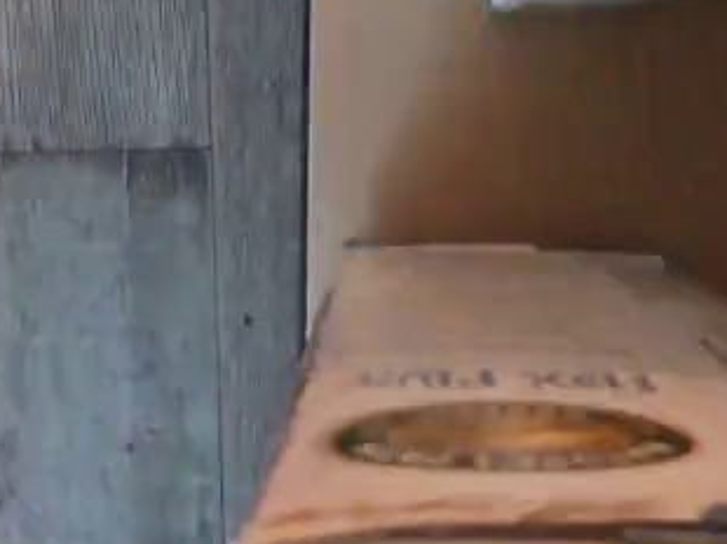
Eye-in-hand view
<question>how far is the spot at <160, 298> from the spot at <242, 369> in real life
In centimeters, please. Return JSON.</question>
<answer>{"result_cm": 2.9}</answer>
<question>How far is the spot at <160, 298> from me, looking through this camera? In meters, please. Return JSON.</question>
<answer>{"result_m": 0.377}</answer>
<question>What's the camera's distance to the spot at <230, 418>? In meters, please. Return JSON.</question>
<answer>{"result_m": 0.381}</answer>
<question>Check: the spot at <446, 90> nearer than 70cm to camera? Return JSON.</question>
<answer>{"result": true}</answer>
